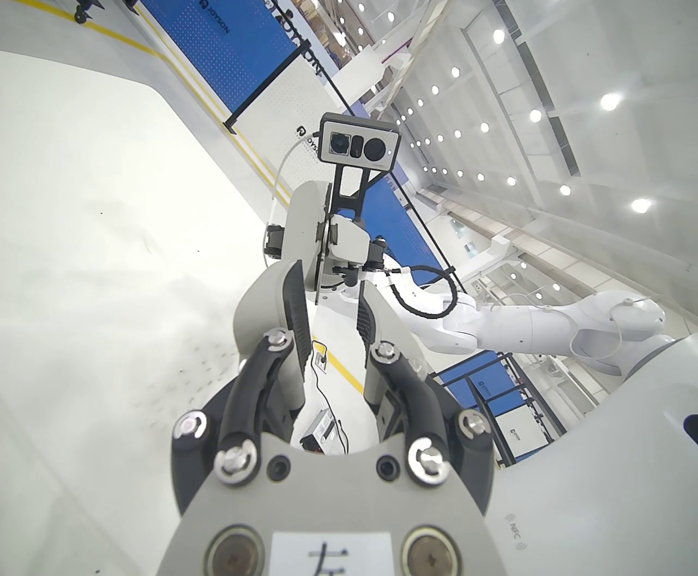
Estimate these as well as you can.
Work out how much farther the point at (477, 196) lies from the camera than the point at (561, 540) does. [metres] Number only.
6.39

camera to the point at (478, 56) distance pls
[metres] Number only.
4.58

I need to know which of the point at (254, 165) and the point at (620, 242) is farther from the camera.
point at (620, 242)

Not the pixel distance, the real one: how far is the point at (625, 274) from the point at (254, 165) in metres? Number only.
6.27

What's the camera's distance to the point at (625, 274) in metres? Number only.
4.27

